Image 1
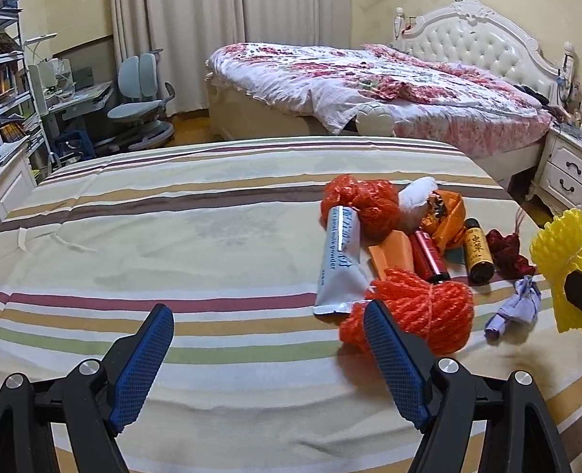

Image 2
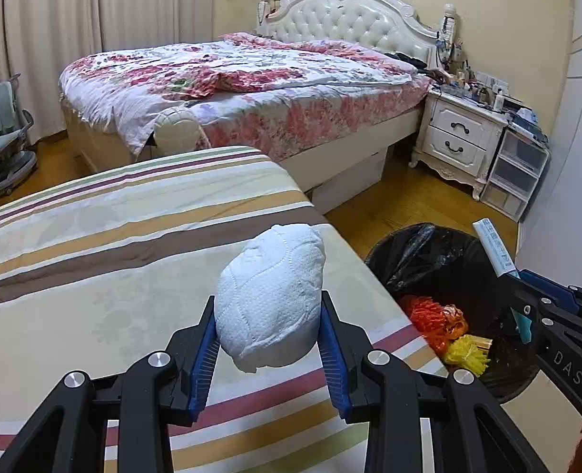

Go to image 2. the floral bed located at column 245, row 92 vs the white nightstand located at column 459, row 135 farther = the white nightstand
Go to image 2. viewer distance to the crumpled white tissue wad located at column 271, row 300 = 4 inches
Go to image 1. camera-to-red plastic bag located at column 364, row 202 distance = 10 inches
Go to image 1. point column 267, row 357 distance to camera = 7 inches
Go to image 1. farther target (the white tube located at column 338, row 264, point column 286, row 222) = point column 286, row 222
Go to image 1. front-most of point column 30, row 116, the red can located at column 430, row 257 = the red can located at column 430, row 257
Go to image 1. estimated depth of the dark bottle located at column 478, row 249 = 9 inches
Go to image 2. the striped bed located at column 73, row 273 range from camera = 8 inches
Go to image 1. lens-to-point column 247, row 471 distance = 5 inches
